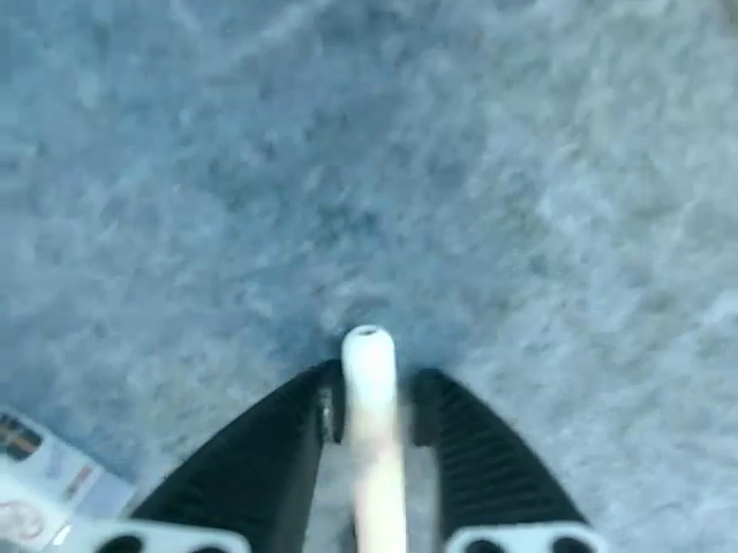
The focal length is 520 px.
Prompt: Estimate the true distance between the surface at (661,130) and the surface at (419,23). No need to be exact.
Response: In the real scene, the surface at (661,130) and the surface at (419,23) are separated by 2 inches, point to point.

Prompt: How far away does the surface at (419,23) sit from the point where this was shot? No need to be exact.
Response: The surface at (419,23) sits 4 inches from the camera.

Prompt: Distance of the surface at (661,130) from the lens? No need to be exact.
Response: From the viewpoint of this photo, the surface at (661,130) is 4 inches away.

Prompt: what depth is the surface at (276,150) at
No need to be exact.
Response: The distance from the camera to the surface at (276,150) is 4 inches.

Prompt: Distance of the surface at (584,204) from the lens? No need to be exact.
Response: Measured from the camera, the surface at (584,204) is 4 inches away.

Prompt: Work out how far the surface at (265,210) is from the camera's viewpoint. No need to be exact.
Response: The surface at (265,210) sits 4 inches from the camera.

Prompt: How far into the scene is the surface at (531,265), counting from the camera? No need to be exact.
Response: The distance between the lens and the surface at (531,265) is 5 inches.

Prompt: If you measured straight from the surface at (265,210) to the surface at (531,265) with a ruler, what would you get? No need to be exact.
Response: The actual distance between the surface at (265,210) and the surface at (531,265) is close to 2 inches.

